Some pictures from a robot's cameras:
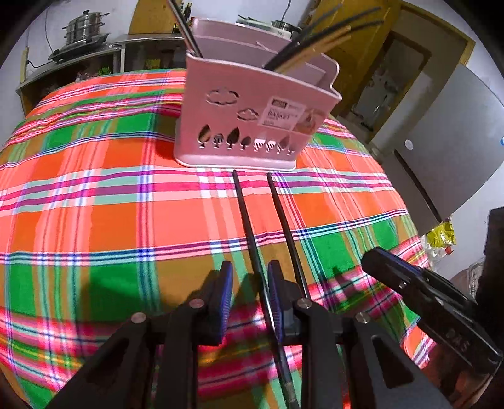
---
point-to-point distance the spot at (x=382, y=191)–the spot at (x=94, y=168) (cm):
39.5
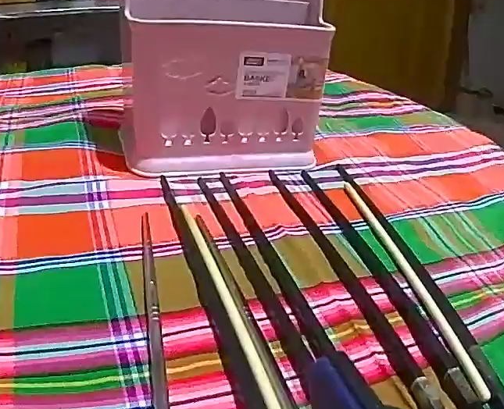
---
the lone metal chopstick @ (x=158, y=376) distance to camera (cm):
17.3
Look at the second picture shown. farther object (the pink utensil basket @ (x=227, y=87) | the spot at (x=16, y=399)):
pink utensil basket @ (x=227, y=87)
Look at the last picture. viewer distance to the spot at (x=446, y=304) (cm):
23.2
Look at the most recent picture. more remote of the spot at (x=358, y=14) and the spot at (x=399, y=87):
spot at (x=399, y=87)
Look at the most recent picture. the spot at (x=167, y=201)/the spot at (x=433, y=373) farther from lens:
spot at (x=167, y=201)
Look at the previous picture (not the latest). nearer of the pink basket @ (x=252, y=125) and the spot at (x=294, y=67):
spot at (x=294, y=67)
